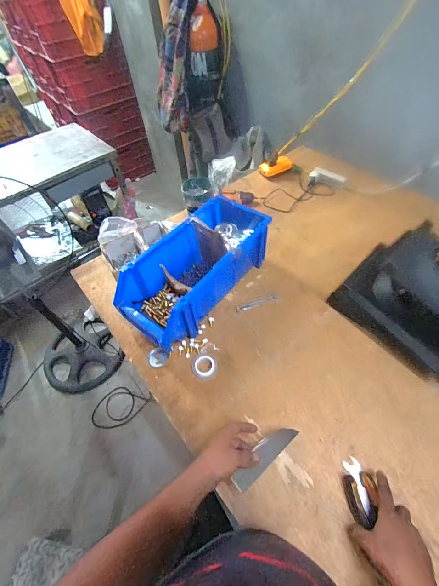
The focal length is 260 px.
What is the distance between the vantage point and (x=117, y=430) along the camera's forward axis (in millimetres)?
1372

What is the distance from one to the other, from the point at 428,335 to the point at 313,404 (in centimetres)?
29.6

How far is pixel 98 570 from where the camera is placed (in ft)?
1.024

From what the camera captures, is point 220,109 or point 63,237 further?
point 63,237

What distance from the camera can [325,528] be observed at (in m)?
0.476

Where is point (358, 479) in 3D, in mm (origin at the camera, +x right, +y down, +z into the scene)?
(274, 366, 515)

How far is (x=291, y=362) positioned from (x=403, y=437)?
0.884 feet

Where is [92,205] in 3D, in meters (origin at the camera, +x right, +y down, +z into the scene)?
(-0.892, -0.616, 1.846)

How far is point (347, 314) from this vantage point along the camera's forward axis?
0.723 metres

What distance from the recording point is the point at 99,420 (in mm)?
1383

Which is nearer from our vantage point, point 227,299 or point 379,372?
point 379,372

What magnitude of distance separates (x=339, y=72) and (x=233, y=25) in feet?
1.783

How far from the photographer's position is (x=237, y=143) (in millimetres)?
1510

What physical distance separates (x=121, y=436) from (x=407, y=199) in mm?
1666

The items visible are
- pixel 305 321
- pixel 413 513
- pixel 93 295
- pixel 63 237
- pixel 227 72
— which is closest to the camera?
pixel 413 513

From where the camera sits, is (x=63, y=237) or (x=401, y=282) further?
(x=63, y=237)

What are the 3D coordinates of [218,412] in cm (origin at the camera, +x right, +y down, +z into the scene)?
(-0.2, 27.6, 60.5)

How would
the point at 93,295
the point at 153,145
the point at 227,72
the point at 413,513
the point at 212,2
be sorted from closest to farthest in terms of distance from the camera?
the point at 413,513 → the point at 93,295 → the point at 212,2 → the point at 227,72 → the point at 153,145

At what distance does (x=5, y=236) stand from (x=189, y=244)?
66.11 inches

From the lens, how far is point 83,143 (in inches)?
64.87

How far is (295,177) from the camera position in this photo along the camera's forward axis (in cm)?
113.8

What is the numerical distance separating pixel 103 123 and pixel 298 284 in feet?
7.875

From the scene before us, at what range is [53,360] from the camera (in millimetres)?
1589
